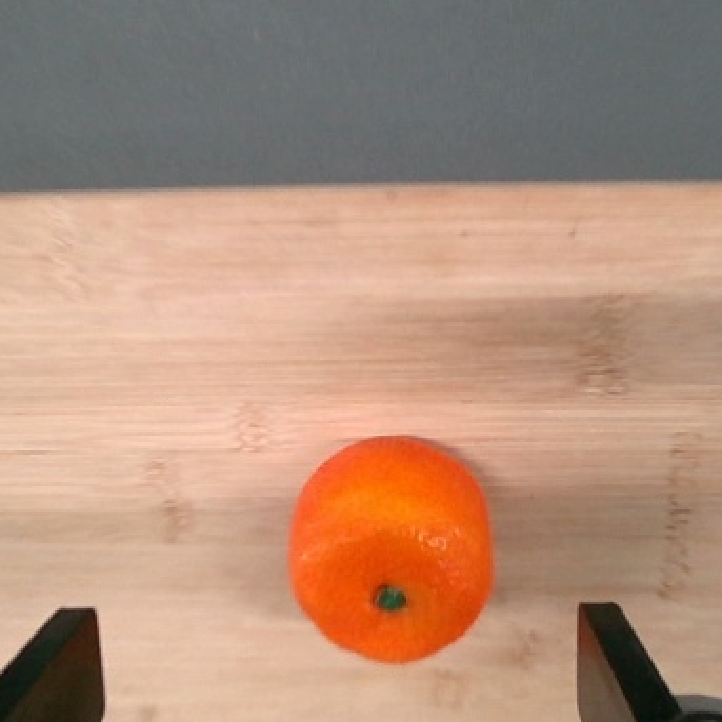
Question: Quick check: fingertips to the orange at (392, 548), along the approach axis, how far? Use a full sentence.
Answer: Counting only the direction the gripper points, the orange at (392, 548) is ahead of the jaw tips by 8.1 centimetres.

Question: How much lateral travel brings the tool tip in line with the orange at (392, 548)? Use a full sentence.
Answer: Measured left/right from the fingertips, the orange at (392, 548) sits 1.0 centimetres to the right.

